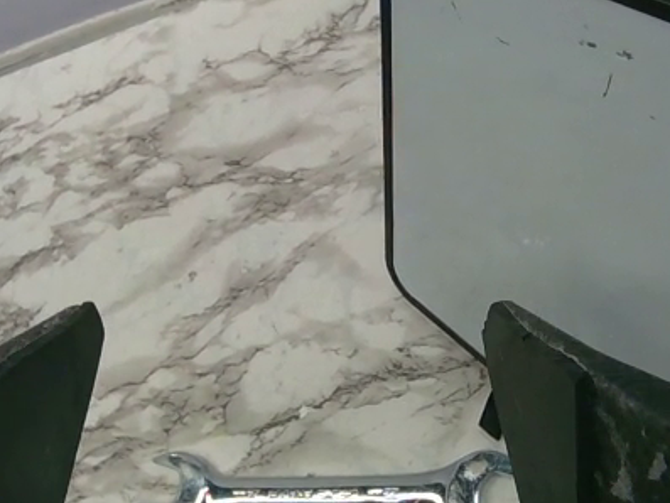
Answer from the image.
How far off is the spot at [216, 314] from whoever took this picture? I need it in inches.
17.3

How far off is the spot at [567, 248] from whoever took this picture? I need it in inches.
9.7

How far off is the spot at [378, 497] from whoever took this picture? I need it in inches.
13.6

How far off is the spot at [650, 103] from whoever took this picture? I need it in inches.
7.4

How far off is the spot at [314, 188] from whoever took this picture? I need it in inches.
17.9

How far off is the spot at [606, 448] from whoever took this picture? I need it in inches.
3.5

